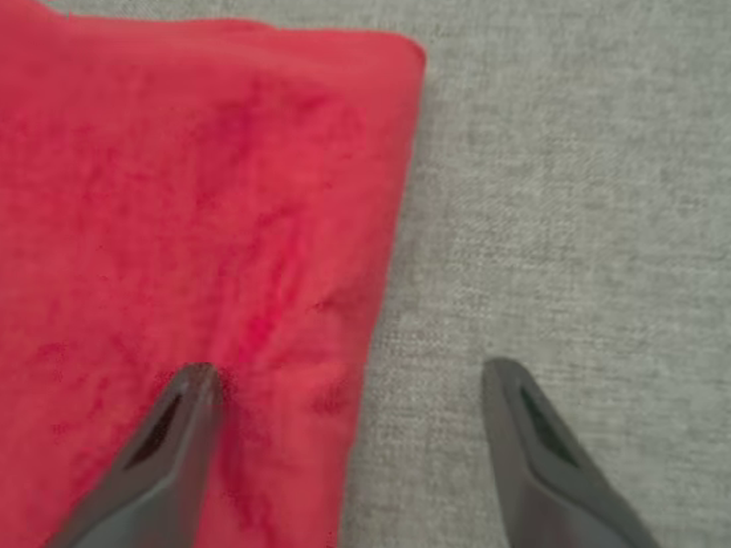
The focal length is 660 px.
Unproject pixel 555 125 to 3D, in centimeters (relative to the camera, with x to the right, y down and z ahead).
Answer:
(3.6, -2.8, 13.1)

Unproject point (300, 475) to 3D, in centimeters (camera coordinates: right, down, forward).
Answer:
(-1.0, 3.1, 9.8)

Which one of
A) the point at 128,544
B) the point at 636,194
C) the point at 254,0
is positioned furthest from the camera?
the point at 254,0

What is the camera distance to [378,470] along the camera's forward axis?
10.5 cm

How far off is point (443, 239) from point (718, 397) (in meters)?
0.052

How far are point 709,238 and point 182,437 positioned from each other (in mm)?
95

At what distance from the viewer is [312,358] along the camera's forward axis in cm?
10.3

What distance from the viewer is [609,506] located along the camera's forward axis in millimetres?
76

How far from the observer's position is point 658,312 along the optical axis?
113mm

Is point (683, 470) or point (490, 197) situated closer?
point (683, 470)

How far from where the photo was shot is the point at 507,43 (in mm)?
141

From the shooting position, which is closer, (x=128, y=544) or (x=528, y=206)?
(x=128, y=544)

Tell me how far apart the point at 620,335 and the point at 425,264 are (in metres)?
0.035

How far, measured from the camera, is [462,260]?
0.120 m

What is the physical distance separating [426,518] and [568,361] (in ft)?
0.115

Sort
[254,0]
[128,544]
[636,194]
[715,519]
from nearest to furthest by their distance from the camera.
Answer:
[128,544], [715,519], [636,194], [254,0]

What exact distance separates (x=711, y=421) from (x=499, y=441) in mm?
37

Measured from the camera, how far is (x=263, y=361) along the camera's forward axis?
10.4 cm

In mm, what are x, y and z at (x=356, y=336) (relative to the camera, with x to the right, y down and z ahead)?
(-1, 10, 106)

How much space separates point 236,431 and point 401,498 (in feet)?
0.093

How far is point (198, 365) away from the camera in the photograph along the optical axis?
3.92 inches

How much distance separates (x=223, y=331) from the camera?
10.5 cm
